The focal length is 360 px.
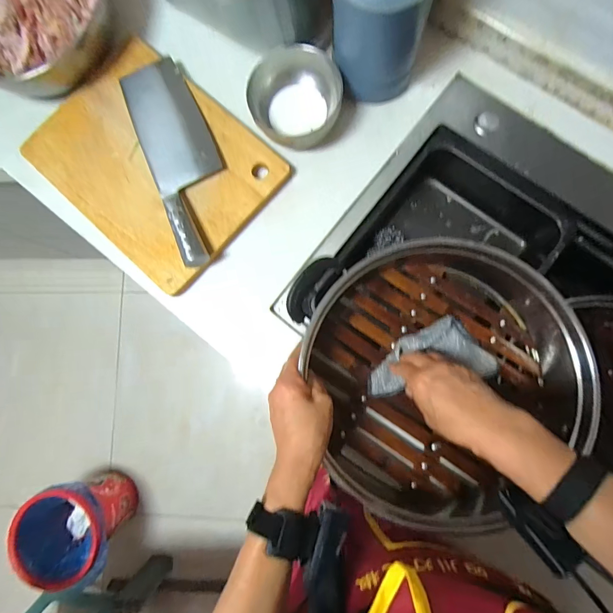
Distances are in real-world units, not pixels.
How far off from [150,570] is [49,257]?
1.17m

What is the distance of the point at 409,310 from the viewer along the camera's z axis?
49.3 centimetres

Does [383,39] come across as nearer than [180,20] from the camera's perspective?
Yes

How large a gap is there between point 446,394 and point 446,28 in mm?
519

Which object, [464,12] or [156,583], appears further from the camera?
[156,583]

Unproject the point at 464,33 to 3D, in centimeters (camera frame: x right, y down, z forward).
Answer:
(22.8, -39.3, 51.6)

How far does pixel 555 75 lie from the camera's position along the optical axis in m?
0.49

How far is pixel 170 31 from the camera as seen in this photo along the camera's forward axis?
0.55 meters

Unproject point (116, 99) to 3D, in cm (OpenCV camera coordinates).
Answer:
(-28.4, -31.0, 53.8)

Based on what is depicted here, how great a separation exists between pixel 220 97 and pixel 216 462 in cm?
113.0

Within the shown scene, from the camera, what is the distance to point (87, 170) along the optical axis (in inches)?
20.89

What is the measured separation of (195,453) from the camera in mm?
1280

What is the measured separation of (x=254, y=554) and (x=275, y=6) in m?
0.59

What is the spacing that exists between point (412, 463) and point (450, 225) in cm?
38.7

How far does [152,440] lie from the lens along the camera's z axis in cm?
129.8

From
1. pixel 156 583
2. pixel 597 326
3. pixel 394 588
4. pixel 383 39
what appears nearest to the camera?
pixel 394 588

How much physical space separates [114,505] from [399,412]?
3.511 ft

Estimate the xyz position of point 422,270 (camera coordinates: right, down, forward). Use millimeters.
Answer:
(162, -50, 500)

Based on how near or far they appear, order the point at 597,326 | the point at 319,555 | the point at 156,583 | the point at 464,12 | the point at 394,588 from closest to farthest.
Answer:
the point at 394,588 → the point at 319,555 → the point at 464,12 → the point at 597,326 → the point at 156,583

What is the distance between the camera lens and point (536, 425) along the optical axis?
31.0cm

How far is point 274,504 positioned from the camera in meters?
0.33

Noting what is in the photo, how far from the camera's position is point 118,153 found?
532mm
